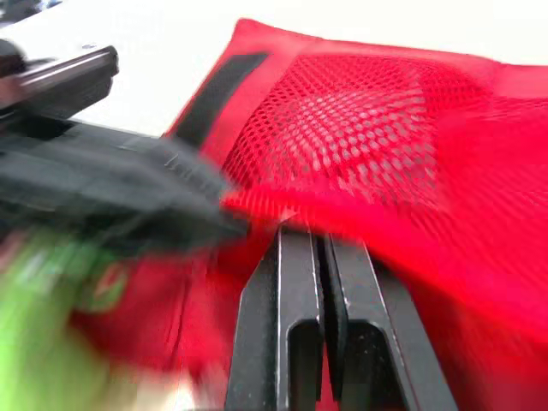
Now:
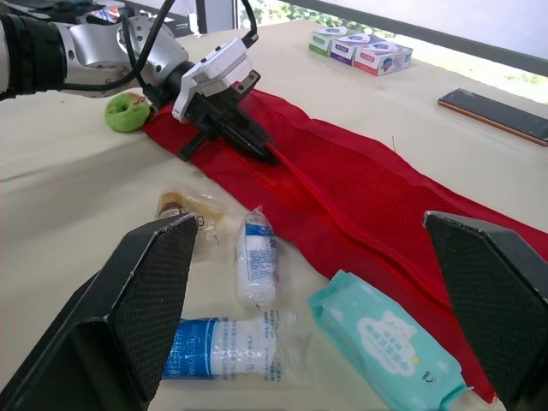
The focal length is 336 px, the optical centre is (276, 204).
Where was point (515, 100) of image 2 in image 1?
out of view
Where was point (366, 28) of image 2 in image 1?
out of view
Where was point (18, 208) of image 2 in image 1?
out of view
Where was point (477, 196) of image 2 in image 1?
out of view
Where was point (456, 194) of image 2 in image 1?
out of view
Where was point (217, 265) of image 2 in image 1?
out of view
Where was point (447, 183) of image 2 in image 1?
out of view
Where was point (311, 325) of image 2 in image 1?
out of view
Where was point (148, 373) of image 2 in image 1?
on the gripper
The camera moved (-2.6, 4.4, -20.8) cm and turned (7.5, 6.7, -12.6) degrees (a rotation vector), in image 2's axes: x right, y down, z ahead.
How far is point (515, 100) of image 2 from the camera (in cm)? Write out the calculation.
Match in image 1: out of view, so can't triangulate
Estimated depth: about 53.7 cm
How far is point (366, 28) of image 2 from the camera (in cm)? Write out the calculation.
Match in image 1: out of view, so can't triangulate
Estimated depth: about 82.6 cm
